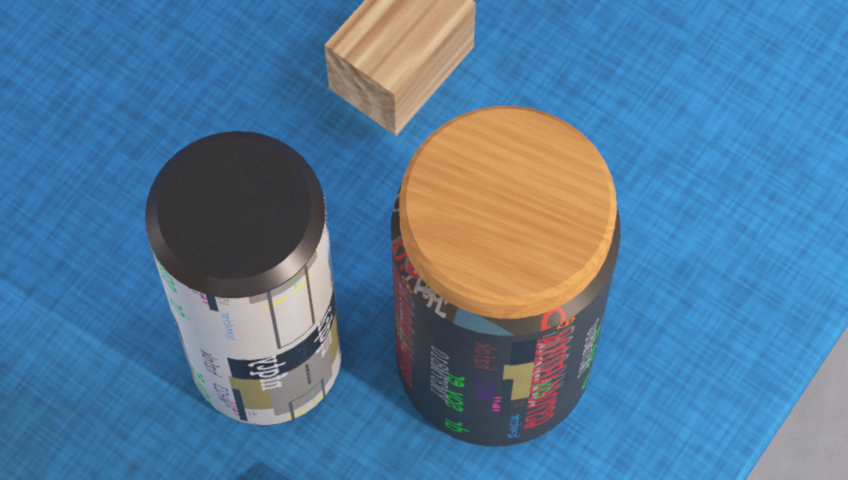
**Question:** how far is the jar seen at column 501, row 273 from the block seen at column 398, row 55 in real life
**Answer:** 16.5 cm

**Question:** Figure out whether the jar seen at column 501, row 273 or the block seen at column 398, row 55 is nearer the camera.
**Answer:** the jar

**Question:** Do you think the spot at pixel column 229, row 235 or the spot at pixel column 604, row 78 is closer to the camera?
**Answer:** the spot at pixel column 229, row 235

**Question:** How distant is the spot at pixel column 457, row 31 from the can seen at column 248, row 274?
**Answer:** 18.2 cm

**Question:** Answer this for the image: the spot at pixel column 625, row 217 closer to the camera than the spot at pixel column 438, row 362?
**Answer:** no

**Question:** Camera distance of the can seen at column 248, row 274?
**Answer:** 60.1 cm

**Question:** Give me the range from the camera to the spot at pixel column 561, row 381.
**Answer:** 66.8 cm

**Question:** How far does the spot at pixel column 441, row 263 lie from the point of view of this shot?
**Answer:** 59.6 cm

